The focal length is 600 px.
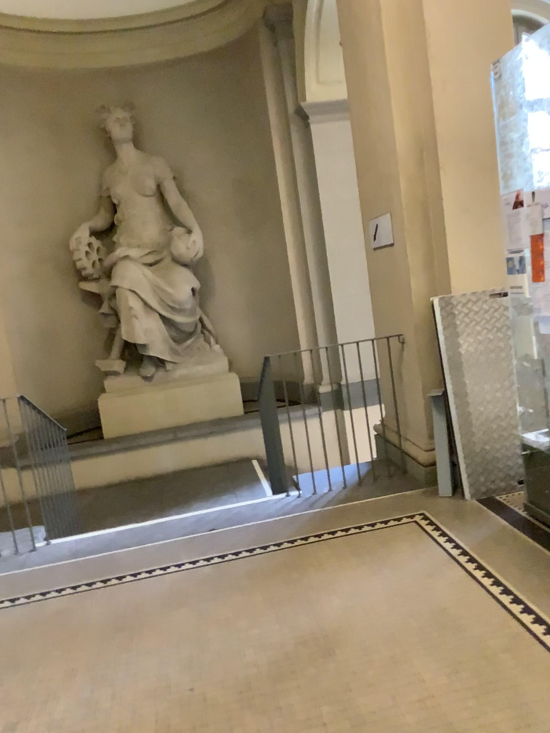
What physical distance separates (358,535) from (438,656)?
116cm

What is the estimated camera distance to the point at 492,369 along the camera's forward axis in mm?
3709

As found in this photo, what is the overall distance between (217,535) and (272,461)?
0.76 metres

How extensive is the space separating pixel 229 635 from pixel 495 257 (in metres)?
2.60

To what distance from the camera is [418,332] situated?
13.0ft

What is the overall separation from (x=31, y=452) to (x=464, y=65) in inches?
141

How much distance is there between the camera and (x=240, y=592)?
9.71 ft

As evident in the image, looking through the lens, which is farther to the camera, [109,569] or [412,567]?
[109,569]

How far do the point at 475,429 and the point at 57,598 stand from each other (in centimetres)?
257

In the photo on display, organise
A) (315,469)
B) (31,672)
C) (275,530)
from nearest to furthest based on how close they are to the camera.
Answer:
(31,672)
(275,530)
(315,469)

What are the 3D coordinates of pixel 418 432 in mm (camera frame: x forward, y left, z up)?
(4176, -984, -471)

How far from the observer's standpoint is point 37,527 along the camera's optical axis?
155 inches

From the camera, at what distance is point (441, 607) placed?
101 inches

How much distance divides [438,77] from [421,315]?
143cm

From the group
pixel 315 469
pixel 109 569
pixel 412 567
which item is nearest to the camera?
pixel 412 567

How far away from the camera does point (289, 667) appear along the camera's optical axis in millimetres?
2320

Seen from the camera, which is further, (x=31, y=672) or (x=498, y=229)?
(x=498, y=229)

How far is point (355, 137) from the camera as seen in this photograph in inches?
165

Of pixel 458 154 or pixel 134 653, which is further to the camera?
pixel 458 154

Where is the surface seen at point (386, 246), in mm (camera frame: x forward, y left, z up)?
(4211, -772, 825)

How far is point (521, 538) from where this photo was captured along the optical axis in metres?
3.08

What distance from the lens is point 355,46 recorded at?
3836 mm

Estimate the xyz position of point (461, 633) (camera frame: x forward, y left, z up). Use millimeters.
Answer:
(2373, -728, -1056)
